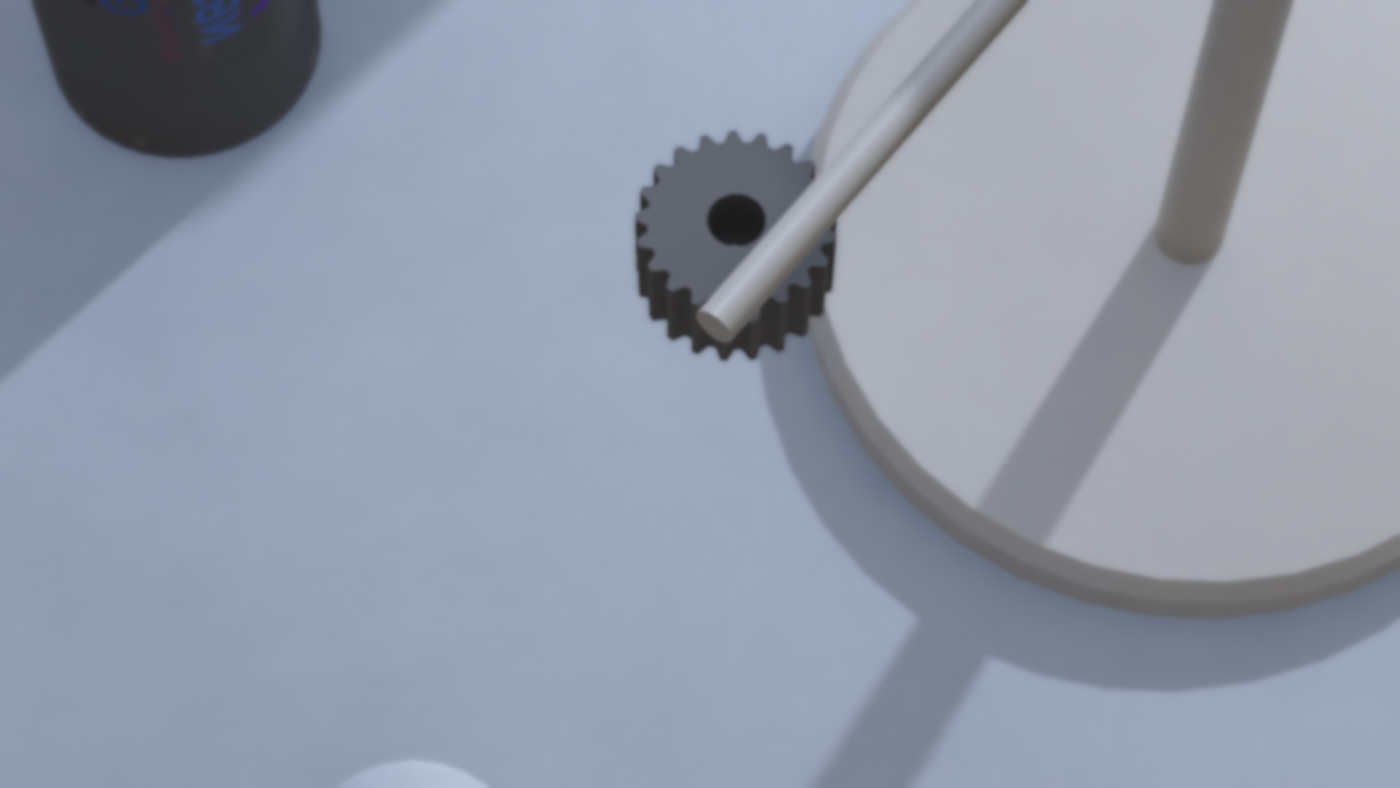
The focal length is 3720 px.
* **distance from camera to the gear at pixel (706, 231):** 475 mm.
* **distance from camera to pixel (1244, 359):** 690 mm.
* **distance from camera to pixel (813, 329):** 696 mm.
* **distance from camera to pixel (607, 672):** 679 mm.
